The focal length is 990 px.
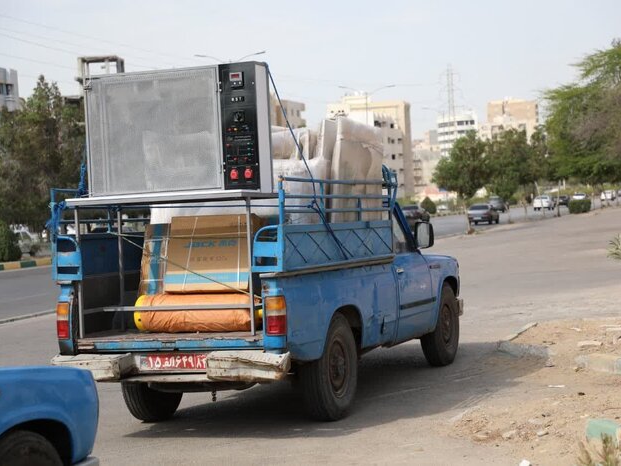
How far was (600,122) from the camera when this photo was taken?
65.2 m

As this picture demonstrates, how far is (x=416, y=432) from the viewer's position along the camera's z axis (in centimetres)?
743

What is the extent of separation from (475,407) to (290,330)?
5.97ft

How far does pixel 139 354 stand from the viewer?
301 inches

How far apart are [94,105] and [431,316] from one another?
4.12m

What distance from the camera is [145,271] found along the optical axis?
27.4 feet

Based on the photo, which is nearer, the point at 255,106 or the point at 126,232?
the point at 255,106

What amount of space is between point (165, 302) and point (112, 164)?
1.19 metres

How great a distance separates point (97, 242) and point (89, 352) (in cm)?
111

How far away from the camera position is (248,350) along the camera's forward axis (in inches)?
290

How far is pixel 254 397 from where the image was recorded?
958cm

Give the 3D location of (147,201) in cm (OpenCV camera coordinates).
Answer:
(-133, -26, 809)

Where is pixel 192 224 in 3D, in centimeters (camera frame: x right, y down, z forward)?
(-98, -7, 827)

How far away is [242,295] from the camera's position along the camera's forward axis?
7.85 m

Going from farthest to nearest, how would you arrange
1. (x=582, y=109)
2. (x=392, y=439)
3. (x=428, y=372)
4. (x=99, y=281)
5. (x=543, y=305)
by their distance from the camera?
(x=582, y=109) > (x=543, y=305) > (x=428, y=372) > (x=99, y=281) > (x=392, y=439)

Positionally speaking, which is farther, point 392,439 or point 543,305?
point 543,305

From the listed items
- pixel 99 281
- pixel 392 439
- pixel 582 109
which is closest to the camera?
pixel 392 439

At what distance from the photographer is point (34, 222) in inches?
2193

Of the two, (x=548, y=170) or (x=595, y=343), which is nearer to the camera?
(x=595, y=343)

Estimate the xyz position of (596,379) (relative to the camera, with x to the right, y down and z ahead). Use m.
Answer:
(2.49, 1.28, 8.68)

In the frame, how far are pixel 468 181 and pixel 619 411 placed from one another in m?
49.7

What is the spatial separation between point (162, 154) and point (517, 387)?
3.76 meters

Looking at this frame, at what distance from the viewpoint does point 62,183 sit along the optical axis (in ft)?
150
